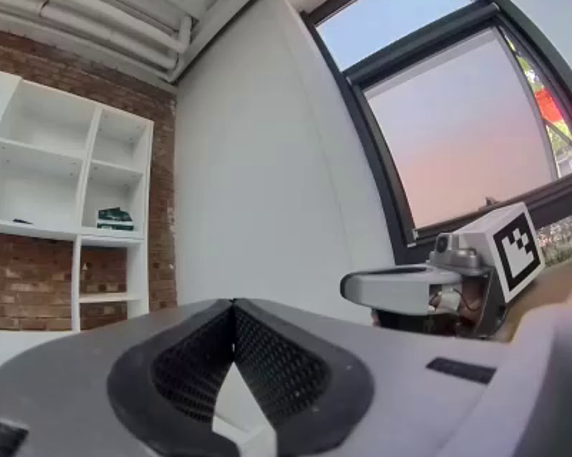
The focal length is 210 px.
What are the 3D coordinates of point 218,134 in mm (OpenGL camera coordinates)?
(-381, 541, -1122)

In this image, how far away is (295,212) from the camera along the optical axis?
2.738ft

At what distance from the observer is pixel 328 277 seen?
29.66 inches

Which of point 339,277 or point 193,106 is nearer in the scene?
point 339,277

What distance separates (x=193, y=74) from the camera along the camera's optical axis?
1.363m

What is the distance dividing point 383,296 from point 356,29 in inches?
59.47

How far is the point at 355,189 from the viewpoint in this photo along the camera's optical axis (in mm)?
709

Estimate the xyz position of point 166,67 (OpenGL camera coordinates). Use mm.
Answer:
(-845, 1194, -1153)

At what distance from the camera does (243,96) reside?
1.025 metres

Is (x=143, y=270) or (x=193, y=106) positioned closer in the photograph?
(x=143, y=270)

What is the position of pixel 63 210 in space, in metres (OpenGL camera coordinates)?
(-1.046, 0.039, -0.693)

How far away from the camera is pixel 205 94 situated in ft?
4.064

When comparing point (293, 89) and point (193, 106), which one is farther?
point (193, 106)

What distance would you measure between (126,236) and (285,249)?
0.676m

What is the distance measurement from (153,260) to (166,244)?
0.445ft

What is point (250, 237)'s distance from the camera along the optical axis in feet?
3.101

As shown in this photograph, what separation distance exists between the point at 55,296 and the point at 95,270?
24.5 cm

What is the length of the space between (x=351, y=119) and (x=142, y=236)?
3.667 ft

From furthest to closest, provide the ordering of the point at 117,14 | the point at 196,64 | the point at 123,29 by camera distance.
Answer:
the point at 196,64 > the point at 123,29 > the point at 117,14

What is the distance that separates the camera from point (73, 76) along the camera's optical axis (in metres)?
0.752

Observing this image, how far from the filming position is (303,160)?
82.3 cm

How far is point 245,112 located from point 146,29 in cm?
92.3

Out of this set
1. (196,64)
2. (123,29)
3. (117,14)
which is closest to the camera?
(117,14)
